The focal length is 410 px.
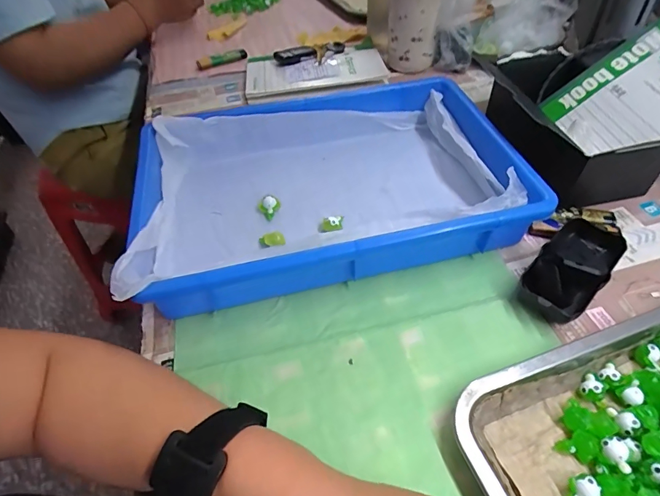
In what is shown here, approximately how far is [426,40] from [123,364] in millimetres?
518

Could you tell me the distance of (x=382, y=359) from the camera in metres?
0.32

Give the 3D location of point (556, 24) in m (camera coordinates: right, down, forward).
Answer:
(0.297, -0.292, 0.537)

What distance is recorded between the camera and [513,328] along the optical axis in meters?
0.33

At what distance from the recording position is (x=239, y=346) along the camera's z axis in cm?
33.4

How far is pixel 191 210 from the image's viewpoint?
46.1 cm

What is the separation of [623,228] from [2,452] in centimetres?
52.5

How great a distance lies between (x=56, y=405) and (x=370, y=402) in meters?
0.21

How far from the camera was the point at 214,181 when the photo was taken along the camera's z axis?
484 mm

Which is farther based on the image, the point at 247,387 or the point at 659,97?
the point at 659,97

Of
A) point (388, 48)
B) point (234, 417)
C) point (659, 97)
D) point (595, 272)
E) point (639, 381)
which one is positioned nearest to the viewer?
point (234, 417)

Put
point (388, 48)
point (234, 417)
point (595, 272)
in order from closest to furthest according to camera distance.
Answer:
point (234, 417) → point (595, 272) → point (388, 48)

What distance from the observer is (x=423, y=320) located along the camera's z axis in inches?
13.55

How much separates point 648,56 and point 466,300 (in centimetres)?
32.4

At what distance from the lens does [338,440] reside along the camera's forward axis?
287 mm

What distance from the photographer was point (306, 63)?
0.62 metres

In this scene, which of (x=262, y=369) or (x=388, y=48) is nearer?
(x=262, y=369)

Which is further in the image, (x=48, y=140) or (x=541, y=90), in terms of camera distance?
(x=48, y=140)

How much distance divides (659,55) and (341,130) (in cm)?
33.7

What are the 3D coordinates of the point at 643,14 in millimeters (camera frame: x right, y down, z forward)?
(363, -270, 475)

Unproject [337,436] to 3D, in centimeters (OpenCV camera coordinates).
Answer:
(0.5, 13.2, 28.9)

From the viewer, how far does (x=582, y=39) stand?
1.726 ft

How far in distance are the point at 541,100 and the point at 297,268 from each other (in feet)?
1.26
